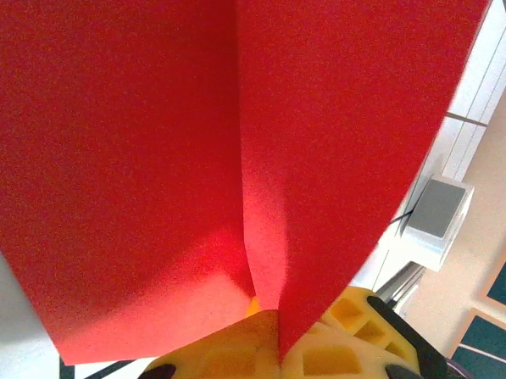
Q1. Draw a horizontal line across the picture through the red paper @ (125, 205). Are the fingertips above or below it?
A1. Below.

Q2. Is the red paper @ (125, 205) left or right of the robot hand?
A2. Left.

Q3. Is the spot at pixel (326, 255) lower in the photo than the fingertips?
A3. No.

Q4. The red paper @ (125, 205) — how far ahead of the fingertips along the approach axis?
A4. About 0.005 m.

